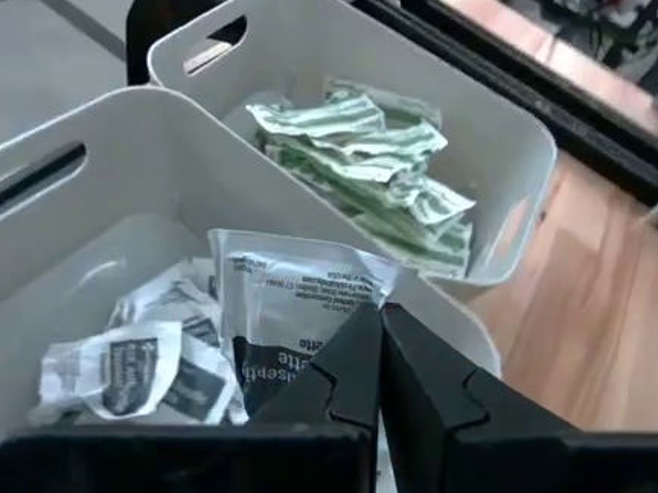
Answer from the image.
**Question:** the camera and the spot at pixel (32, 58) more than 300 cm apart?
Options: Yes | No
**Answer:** No

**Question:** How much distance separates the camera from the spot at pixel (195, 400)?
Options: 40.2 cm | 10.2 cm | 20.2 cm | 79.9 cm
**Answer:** 20.2 cm

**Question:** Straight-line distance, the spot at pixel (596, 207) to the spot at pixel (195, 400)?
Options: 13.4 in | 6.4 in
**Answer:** 13.4 in

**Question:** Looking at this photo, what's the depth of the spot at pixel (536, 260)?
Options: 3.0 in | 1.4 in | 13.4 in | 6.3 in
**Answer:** 13.4 in

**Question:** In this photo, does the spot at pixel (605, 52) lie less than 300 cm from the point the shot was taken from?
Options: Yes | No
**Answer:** Yes

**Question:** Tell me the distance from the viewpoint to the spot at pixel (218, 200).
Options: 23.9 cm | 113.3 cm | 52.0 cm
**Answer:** 23.9 cm

